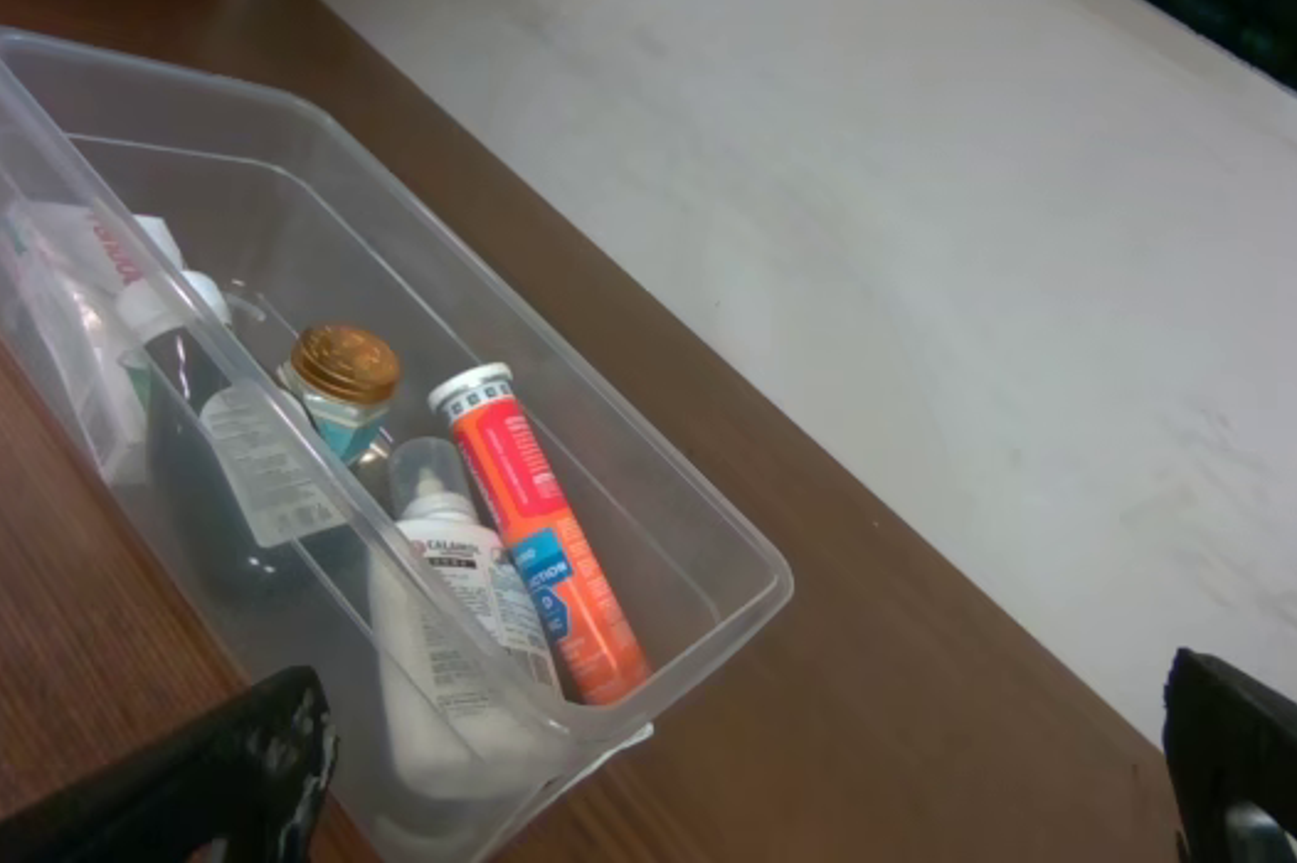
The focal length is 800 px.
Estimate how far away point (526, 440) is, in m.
0.32
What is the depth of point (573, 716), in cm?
20.4
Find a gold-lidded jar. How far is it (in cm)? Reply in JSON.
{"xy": [339, 371], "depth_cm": 31.4}
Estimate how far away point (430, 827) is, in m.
0.23
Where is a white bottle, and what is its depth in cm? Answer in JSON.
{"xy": [491, 765], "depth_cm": 22.4}
